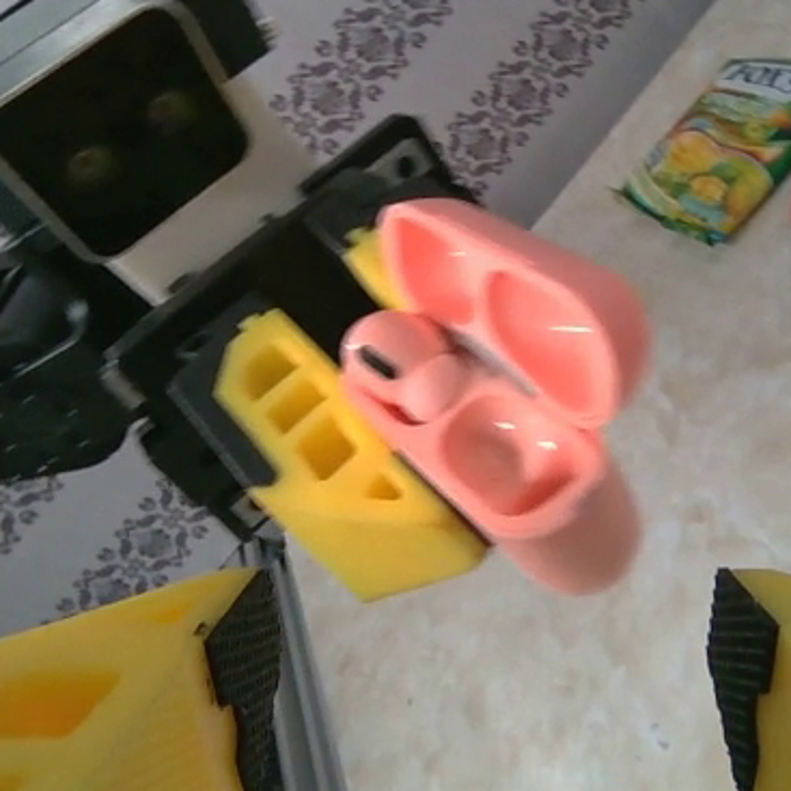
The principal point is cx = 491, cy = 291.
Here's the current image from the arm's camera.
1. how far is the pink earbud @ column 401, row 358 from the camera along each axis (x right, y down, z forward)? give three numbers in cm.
(-1.4, 1.1, 13.6)
